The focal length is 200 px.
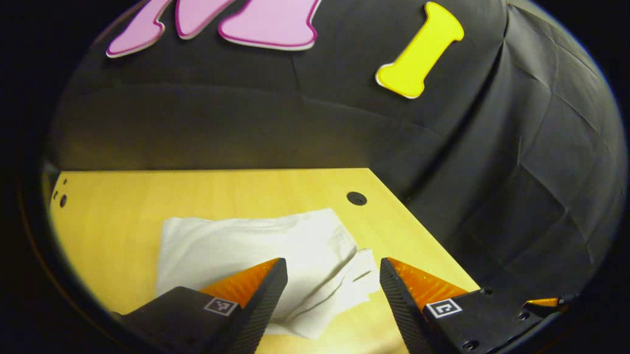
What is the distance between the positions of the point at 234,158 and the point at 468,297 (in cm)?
41.4

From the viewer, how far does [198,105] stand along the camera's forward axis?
9.72 inches

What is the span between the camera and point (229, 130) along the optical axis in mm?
311

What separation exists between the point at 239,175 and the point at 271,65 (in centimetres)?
29.0

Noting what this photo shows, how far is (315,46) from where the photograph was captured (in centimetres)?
22.7

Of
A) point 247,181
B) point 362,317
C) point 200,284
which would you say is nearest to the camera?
point 200,284

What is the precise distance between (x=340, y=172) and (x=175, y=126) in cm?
43.2

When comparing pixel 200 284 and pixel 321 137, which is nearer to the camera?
pixel 200 284

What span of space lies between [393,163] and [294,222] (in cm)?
39.2

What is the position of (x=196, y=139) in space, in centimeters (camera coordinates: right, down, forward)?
(-21.7, -7.4, 30.1)

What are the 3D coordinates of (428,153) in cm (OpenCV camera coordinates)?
(39.7, -9.6, 59.9)

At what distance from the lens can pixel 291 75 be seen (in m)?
0.259

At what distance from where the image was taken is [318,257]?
12.11 inches

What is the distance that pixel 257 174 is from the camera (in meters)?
0.450

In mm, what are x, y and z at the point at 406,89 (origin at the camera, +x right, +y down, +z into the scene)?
(189, -212, 343)

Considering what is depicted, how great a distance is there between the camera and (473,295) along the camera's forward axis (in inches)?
2.09

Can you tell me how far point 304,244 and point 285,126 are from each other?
0.242m

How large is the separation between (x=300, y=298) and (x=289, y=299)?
18 mm

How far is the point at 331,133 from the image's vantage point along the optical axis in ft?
1.308

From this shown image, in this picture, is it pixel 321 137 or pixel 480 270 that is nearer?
pixel 321 137

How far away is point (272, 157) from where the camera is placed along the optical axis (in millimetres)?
413

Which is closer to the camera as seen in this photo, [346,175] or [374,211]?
[374,211]

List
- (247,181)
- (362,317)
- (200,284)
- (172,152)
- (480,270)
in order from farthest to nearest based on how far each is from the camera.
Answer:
(480,270), (247,181), (172,152), (362,317), (200,284)
